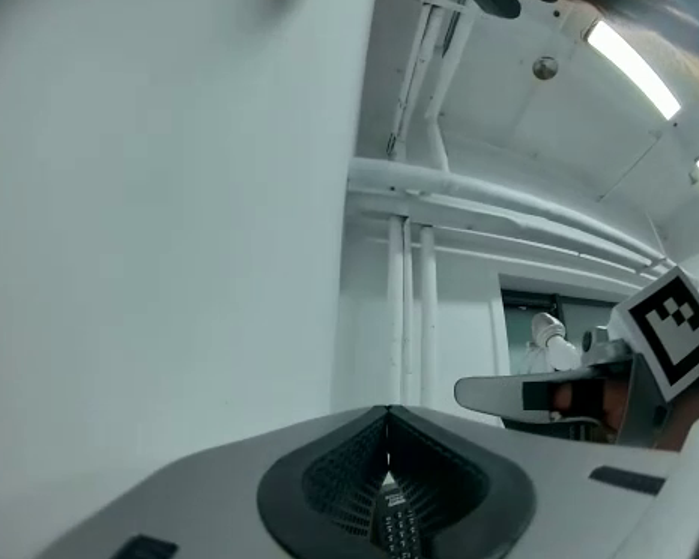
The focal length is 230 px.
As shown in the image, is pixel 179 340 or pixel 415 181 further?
pixel 415 181

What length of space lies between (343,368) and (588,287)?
2.376m

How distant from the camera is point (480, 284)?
141.5 cm

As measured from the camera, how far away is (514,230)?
123.5 centimetres

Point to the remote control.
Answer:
(396,541)

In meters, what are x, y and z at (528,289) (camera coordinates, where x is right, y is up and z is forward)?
(1.567, -0.063, 1.619)

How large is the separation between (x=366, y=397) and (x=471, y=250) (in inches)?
49.96

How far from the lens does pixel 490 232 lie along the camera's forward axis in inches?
50.11

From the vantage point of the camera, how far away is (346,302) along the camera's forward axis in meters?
1.364

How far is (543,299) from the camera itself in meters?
1.644

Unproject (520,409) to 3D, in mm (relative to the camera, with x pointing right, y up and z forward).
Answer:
(111, -86, 109)

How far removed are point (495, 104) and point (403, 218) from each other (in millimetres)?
1660

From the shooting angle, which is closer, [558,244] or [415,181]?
[415,181]

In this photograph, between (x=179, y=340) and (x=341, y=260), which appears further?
(x=341, y=260)

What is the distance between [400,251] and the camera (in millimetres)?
1258

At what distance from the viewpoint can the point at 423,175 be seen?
105.0 cm

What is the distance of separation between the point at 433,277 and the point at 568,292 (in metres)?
1.686

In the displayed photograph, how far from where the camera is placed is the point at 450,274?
143.6 centimetres
